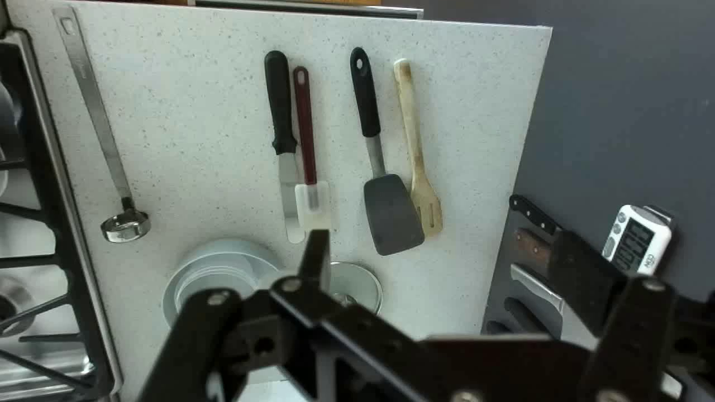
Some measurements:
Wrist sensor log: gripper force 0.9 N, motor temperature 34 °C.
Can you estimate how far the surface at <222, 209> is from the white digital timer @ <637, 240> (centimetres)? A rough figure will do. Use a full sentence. Taking depth into account, the white digital timer @ <637, 240> and the surface at <222, 209> are 52 cm apart.
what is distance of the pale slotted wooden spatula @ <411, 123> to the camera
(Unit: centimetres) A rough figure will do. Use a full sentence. From the lens, the pale slotted wooden spatula @ <411, 123> is about 58 cm away.
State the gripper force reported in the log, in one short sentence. The gripper force is 0.9 N.
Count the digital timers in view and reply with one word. One
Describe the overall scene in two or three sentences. A pale speckled kitchen counter holds a row of cooking utensils, including a ladle, spatulas and a wooden turner, with round containers below them. Part of a gas stove is visible on the left, and a dark surface on the right has knives and a white digital timer. Black parts of a gripper cover much of the bottom of the view.
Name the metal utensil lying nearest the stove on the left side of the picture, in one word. Ladle
